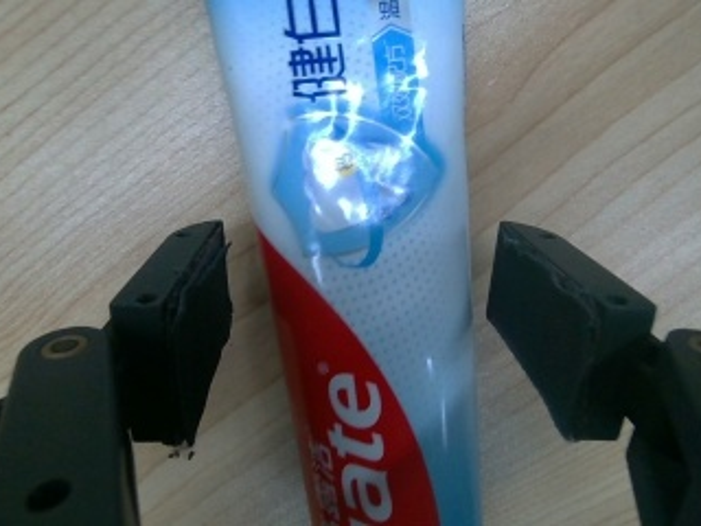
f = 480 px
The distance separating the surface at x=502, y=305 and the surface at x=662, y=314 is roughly 5.6 centimetres.
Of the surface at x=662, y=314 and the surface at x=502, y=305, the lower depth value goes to the surface at x=502, y=305.
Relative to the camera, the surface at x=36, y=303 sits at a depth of 11.2 centimetres.
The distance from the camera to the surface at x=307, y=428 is 8.6 centimetres.
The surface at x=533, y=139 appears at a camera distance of 11.1 centimetres.
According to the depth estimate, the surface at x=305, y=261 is 8.6 centimetres from the camera.
